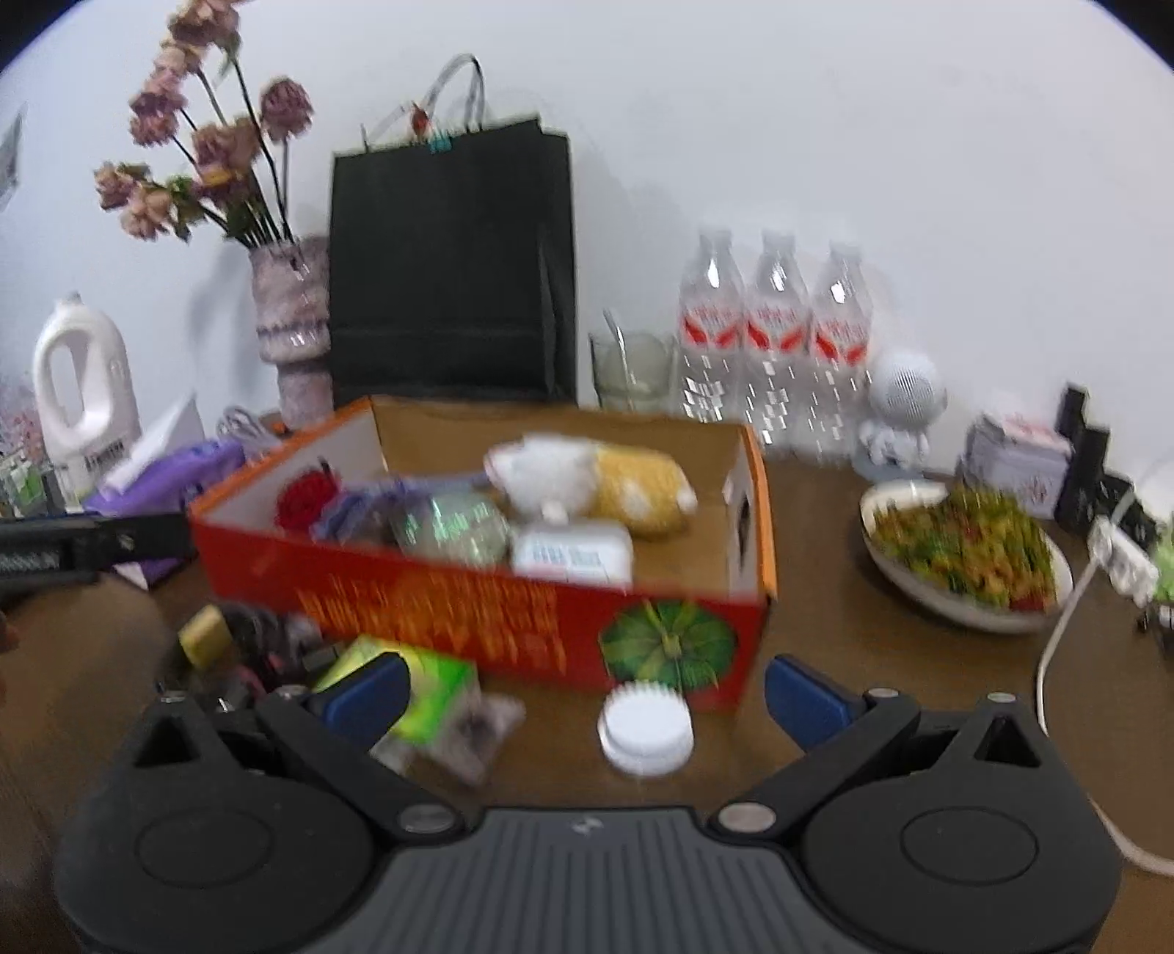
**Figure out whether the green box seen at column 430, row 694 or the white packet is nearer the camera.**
In the depth comparison of the white packet and the green box seen at column 430, row 694, the closer one is the green box.

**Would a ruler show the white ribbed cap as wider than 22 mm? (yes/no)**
Yes.

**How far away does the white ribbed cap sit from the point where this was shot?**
From the look of it, the white ribbed cap is 216 mm from the camera.

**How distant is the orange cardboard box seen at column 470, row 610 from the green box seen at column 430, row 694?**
Between the green box seen at column 430, row 694 and the orange cardboard box seen at column 470, row 610, the distance is 43 mm.

